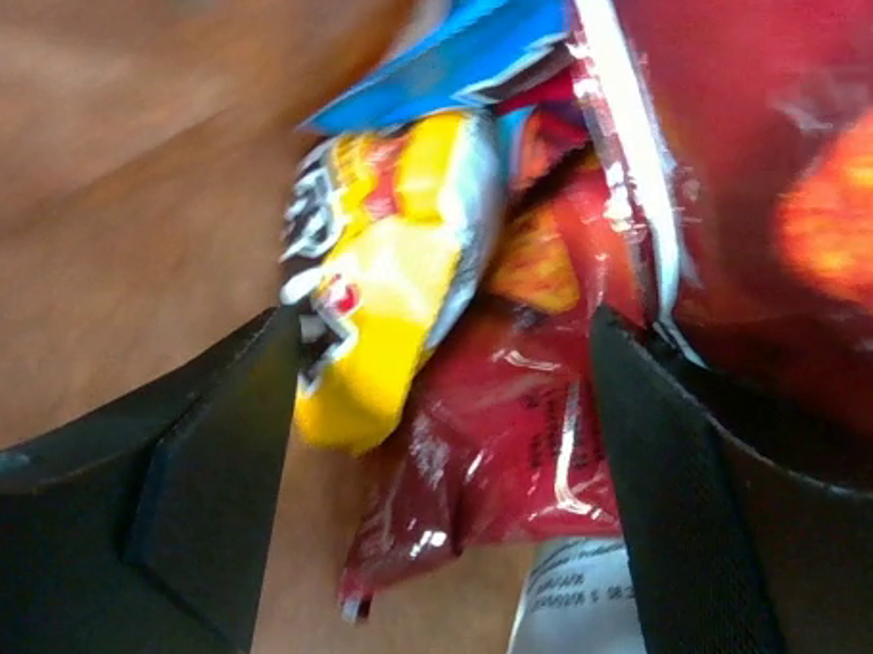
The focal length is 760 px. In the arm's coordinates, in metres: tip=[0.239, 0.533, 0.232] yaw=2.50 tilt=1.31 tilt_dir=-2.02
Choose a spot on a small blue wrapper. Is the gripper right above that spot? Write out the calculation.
Small blue wrapper: pixel (471, 35)
Going straight down, the gripper lands at: (507, 333)
Error right in the picture ≈ 0.023 m (as if seen from straight overhead; perspective puts the point's pixel left of the landing spot)
Error up in the picture ≈ 0.043 m
Picture right, in the arm's axes = (cos(yaw), sin(yaw)) = (cos(2.50), sin(2.50)) = (-0.801, 0.598)
Picture up, in the arm's axes = (-sin(yaw), cos(yaw)) = (-0.598, -0.801)
Move = error right · picture right + error up · picture up = 0.023 · (-0.801, 0.598) + 0.043 · (-0.598, -0.801) = (-0.044, -0.021) m
Goal = tip + move = (0.239, 0.533) + (-0.044, -0.021) = (0.195, 0.512) m
Length of the move = √((-0.044)² + (-0.021)²) = 0.049 m
Lined up (within 0.02 m)? 0.049 ≥ 0.02, so no
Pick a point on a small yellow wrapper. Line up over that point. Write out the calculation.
Small yellow wrapper: pixel (396, 265)
Going straight down, the gripper lands at: (507, 333)
Error right in the picture ≈ -0.009 m
Error up in the picture ≈ 0.011 m
Picture right, in the arm's axes = (cos(yaw), sin(yaw)) = (cos(2.50), sin(2.50)) = (-0.801, 0.598)
Picture up, in the arm's axes = (-sin(yaw), cos(yaw)) = (-0.598, -0.801)
Move = error right · picture right + error up · picture up = -0.009 · (-0.801, 0.598) + 0.011 · (-0.598, -0.801) = (0.001, -0.014) m
Goal = tip + move = (0.239, 0.533) + (0.001, -0.014) = (0.240, 0.519) m
Length of the move = √(0.001² + (-0.014)²) = 0.014 m
Lined up to begin with (within 0.02 m)? 0.014 < 0.02, so yes
